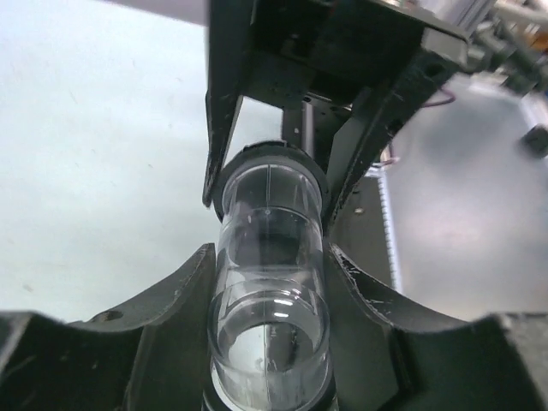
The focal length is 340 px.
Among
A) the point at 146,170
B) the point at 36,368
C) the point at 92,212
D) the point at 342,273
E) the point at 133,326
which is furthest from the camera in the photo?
the point at 146,170

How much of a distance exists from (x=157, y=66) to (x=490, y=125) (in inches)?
24.99

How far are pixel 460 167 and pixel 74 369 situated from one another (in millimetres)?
634

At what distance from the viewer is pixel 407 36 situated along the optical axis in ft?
0.462

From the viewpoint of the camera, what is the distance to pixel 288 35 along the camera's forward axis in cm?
15.9

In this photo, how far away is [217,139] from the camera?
0.175m

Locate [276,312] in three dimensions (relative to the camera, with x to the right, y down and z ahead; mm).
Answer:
(0, 34, 110)

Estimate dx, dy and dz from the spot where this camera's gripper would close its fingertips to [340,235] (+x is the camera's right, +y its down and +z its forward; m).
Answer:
(0.087, 0.017, 0.287)

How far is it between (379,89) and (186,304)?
132mm

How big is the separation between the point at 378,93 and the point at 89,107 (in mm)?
439

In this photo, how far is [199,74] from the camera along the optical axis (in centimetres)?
54.8

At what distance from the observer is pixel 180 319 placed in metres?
0.080

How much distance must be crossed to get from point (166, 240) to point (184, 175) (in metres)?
0.095

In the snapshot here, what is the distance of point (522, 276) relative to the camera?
47.4 cm

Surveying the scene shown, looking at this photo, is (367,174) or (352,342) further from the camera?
(367,174)

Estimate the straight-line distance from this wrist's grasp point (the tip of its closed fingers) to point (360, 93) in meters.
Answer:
0.095

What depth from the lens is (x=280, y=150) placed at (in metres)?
0.163

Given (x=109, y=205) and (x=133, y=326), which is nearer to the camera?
(x=133, y=326)

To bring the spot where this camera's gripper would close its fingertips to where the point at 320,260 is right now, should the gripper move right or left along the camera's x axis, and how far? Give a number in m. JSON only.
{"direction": "right", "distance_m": 0.020}

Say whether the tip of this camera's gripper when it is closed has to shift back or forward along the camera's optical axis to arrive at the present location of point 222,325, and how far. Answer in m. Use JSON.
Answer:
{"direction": "back", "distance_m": 0.039}

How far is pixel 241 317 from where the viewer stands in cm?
11.0

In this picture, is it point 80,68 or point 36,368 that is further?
point 80,68

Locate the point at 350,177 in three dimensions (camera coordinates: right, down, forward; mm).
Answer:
(41, -17, 180)

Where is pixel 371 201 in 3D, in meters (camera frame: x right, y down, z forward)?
(0.138, -0.011, 0.477)

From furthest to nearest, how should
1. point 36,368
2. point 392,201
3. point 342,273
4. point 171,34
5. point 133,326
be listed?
point 171,34
point 392,201
point 342,273
point 133,326
point 36,368

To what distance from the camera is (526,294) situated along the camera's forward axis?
0.457m

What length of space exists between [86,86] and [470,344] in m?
0.563
